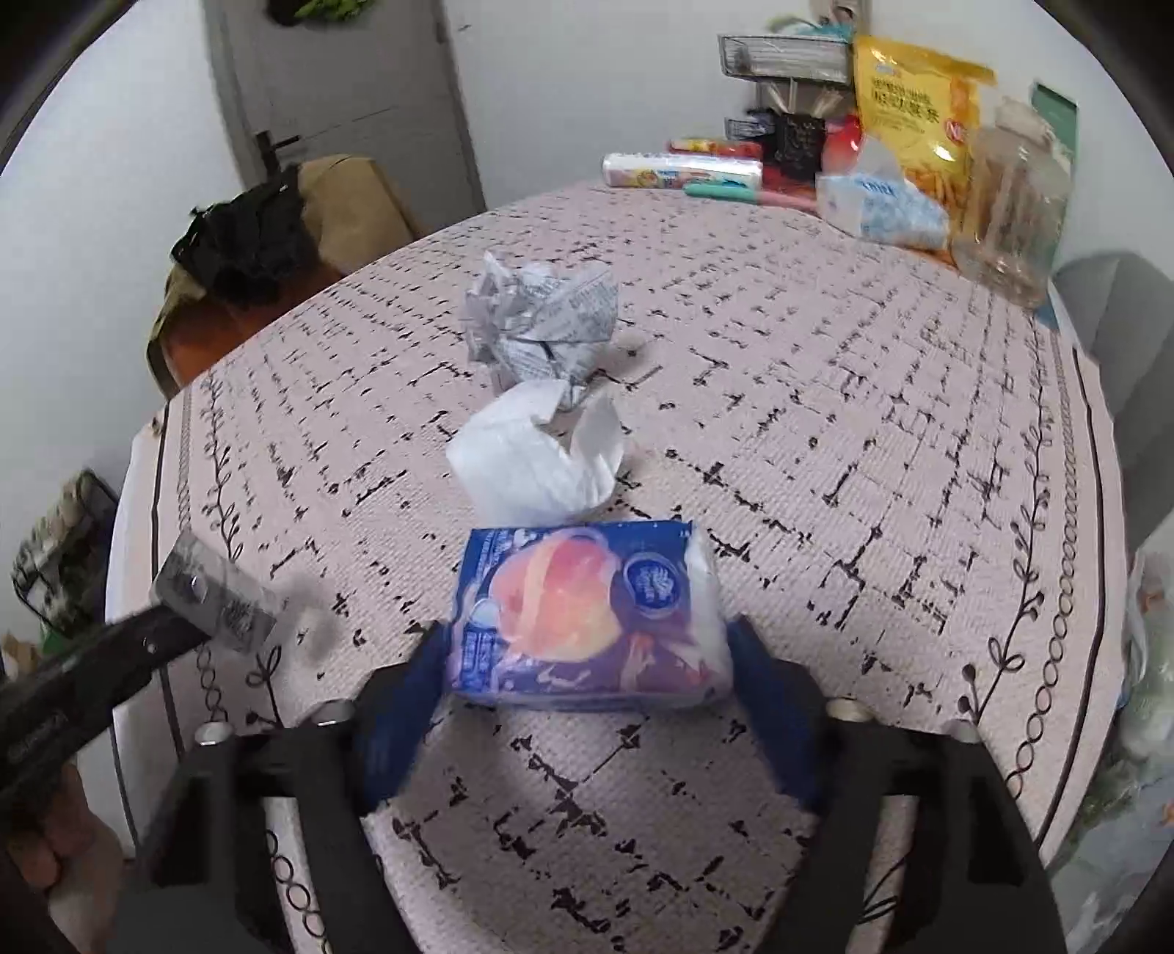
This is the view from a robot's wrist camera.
Using top-left origin pixel coordinates, which of the crumpled white tissue or the tissue pack has the minimum vertical coordinate?
the tissue pack

If the aim is to nudge the crumpled white tissue so it ends up further from the tissue pack, should the gripper contact the crumpled white tissue on its right or left side from the camera's perspective?
right

Someone told to hand over the right one of the tissue pack and the blue tissue packet at pixel [587, 609], as seen in this photo, gives the tissue pack. Was that wrong?
no

With the camera held level facing north, which way from centre lies the patterned pink cloth at pixel [843, 410], east or west?
east

Which way, right or left, should you tell someone standing in front of the camera and facing it to turn so the patterned pink cloth at pixel [843, 410] is straight ahead?
left

